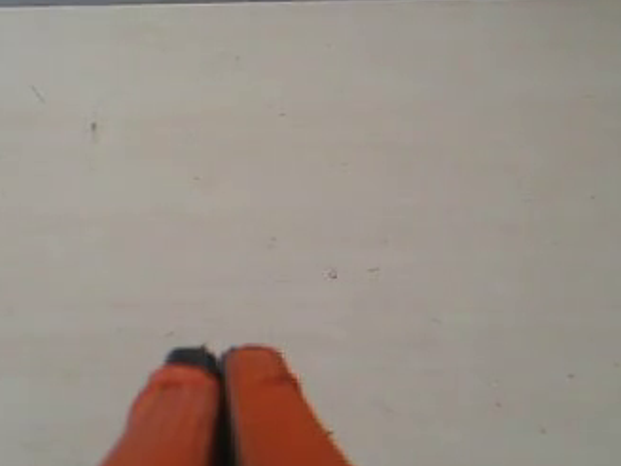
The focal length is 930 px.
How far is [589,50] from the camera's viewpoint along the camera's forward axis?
621mm

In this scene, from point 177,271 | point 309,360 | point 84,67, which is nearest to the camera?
point 309,360

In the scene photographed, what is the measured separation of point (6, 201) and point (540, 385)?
0.882 ft

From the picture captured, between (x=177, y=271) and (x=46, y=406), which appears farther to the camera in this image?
(x=177, y=271)

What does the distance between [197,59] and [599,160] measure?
0.840 feet

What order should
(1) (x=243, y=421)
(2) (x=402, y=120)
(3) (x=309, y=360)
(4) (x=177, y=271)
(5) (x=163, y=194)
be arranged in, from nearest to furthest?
(1) (x=243, y=421) → (3) (x=309, y=360) → (4) (x=177, y=271) → (5) (x=163, y=194) → (2) (x=402, y=120)

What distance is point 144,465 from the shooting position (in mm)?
87

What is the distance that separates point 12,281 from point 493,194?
240 millimetres

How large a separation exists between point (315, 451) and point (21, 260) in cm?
36.1

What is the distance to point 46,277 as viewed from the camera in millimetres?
417

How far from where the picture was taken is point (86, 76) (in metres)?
0.58

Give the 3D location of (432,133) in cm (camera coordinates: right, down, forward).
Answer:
(6.8, -5.6, 53.1)

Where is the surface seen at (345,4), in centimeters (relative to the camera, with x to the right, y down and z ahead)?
(2.6, -16.9, 68.5)

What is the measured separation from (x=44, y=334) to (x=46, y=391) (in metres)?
0.03

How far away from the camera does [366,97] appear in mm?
566

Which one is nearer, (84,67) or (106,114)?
(106,114)

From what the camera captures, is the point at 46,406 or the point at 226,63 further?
the point at 226,63

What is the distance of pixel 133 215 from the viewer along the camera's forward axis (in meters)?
0.46

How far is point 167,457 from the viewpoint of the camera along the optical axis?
0.289 feet

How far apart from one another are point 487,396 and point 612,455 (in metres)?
0.05

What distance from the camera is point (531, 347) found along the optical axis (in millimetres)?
391

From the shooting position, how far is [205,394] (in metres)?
0.10

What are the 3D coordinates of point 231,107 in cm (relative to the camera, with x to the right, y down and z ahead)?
(-4.7, -7.5, 55.2)
